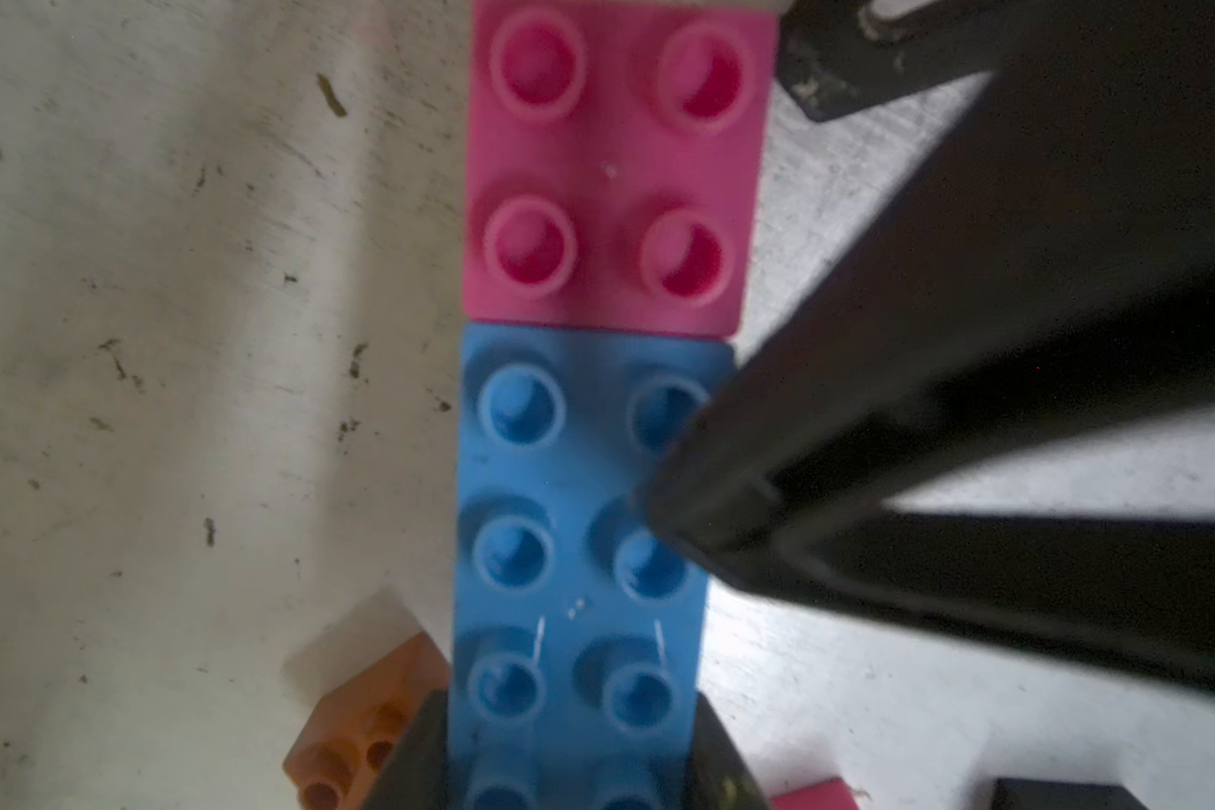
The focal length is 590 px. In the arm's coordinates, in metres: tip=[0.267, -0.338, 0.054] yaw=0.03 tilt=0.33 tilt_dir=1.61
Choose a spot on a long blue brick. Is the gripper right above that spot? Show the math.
Long blue brick: at (577, 599)
Where the gripper would land: (564, 721)
Offset right in the image ≈ 0.002 m
Offset up in the image ≈ 0.027 m
Image right, in the arm's axes = (cos(yaw), sin(yaw)) = (cos(0.03), sin(0.03)) = (1.000, 0.030)
Image up, in the arm's axes = (-sin(yaw), cos(yaw)) = (-0.030, 1.000)
Move = offset right * image right + offset up * image up = 0.002 * (1.000, 0.030) + 0.027 * (-0.030, 1.000) = (0.001, 0.027) m
Goal = tip + move = (0.267, -0.338) + (0.001, 0.027) = (0.268, -0.311) m
Distance to move = sqrt(0.001^2 + 0.027^2) = 0.027 m
Lined up (within 0.02 m)? 0.027 >= 0.02, so no
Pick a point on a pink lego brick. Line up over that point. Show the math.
Pink lego brick: at (612, 240)
Where the gripper would land: (564, 721)
Offset right in the image ≈ 0.005 m
Offset up in the image ≈ 0.069 m
Image right, in the arm's axes = (cos(yaw), sin(yaw)) = (cos(0.03), sin(0.03)) = (1.000, 0.030)
Image up, in the arm's axes = (-sin(yaw), cos(yaw)) = (-0.030, 1.000)
Move = offset right * image right + offset up * image up = 0.005 * (1.000, 0.030) + 0.069 * (-0.030, 1.000) = (0.003, 0.069) m
Goal = tip + move = (0.267, -0.338) + (0.003, 0.069) = (0.270, -0.269) m
Distance to move = sqrt(0.003^2 + 0.069^2) = 0.069 m
Lined up before the move (within 0.02 m)? 0.069 >= 0.02, so no
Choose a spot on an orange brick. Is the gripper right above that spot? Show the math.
Orange brick: at (358, 721)
Where the gripper would land: (564, 721)
Offset right in the image ≈ -0.041 m
Offset up in the image ≈ -0.016 m
Image right, in the arm's axes = (cos(yaw), sin(yaw)) = (cos(0.03), sin(0.03)) = (1.000, 0.030)
Image up, in the arm's axes = (-sin(yaw), cos(yaw)) = (-0.030, 1.000)
Move = offset right * image right + offset up * image up = -0.041 * (1.000, 0.030) + (-0.016) * (-0.030, 1.000) = (-0.041, -0.017) m
Goal = tip + move = (0.267, -0.338) + (-0.041, -0.017) = (0.226, -0.355) m
Distance to move = sqrt((-0.041)^2 + (-0.017)^2) = 0.044 m
Lined up (within 0.02 m)? 0.044 >= 0.02, so no
